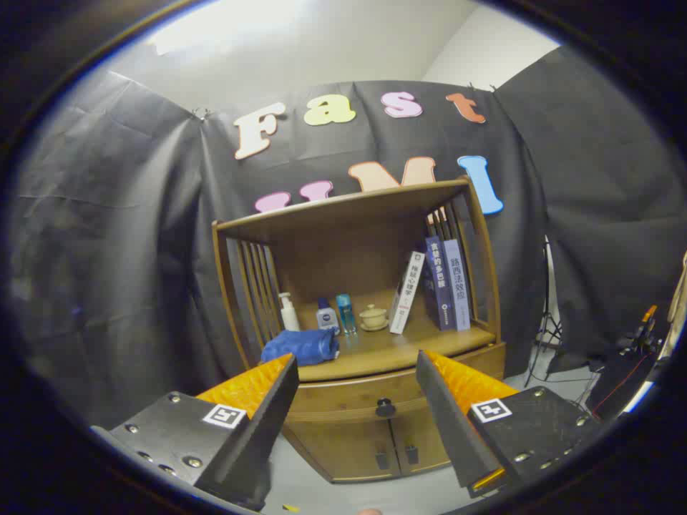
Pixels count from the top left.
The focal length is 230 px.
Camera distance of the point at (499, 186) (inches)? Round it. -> 32
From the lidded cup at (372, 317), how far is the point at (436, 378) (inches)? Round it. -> 22
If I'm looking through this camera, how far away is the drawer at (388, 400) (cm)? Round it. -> 36
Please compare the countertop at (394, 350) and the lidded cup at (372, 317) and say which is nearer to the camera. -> countertop
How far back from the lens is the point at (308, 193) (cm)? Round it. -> 85
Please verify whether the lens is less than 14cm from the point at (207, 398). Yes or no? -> Yes.
